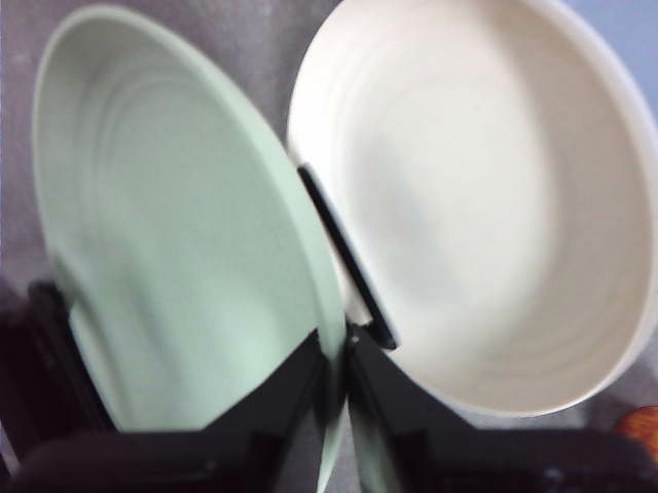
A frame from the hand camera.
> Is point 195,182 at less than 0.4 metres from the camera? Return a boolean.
True
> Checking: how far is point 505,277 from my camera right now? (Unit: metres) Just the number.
0.230
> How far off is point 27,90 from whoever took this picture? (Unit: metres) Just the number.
0.304
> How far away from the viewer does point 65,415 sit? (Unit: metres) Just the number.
0.260
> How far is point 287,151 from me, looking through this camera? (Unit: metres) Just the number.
0.259
